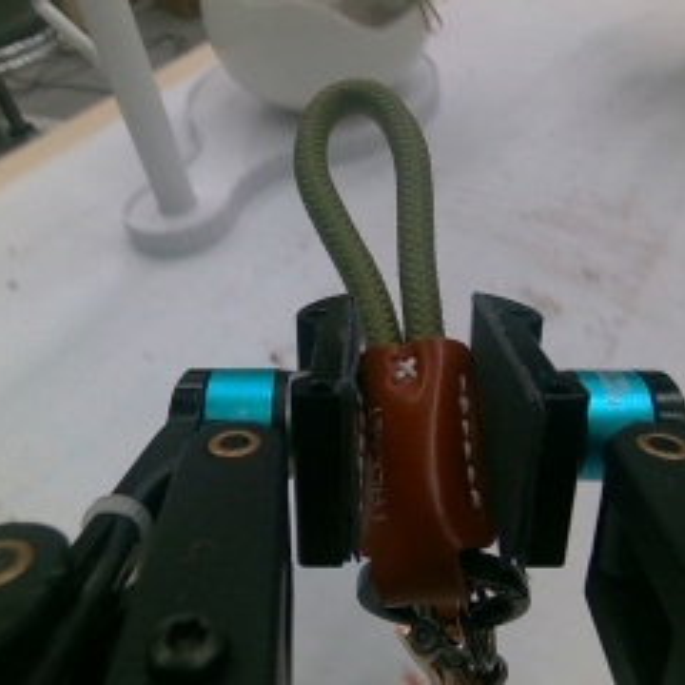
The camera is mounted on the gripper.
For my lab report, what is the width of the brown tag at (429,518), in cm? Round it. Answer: roughly 2 cm
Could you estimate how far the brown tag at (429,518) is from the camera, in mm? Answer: Estimated at 86 mm.
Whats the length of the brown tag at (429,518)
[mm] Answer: around 38 mm
